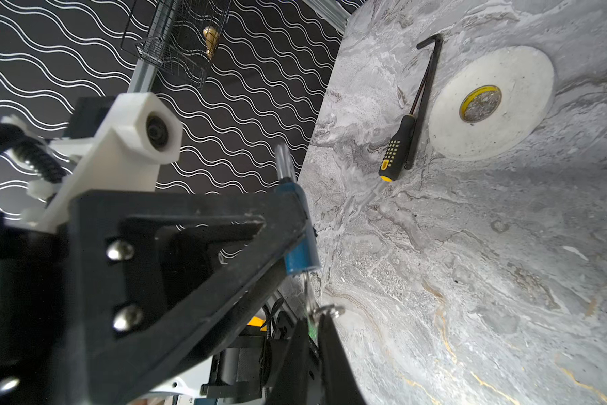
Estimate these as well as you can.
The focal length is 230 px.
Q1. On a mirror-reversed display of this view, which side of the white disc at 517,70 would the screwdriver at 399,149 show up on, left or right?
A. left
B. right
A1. B.

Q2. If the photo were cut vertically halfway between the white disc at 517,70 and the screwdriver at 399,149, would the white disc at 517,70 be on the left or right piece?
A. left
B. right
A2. B.

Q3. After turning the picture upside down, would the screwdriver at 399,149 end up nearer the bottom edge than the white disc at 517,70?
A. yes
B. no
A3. B.

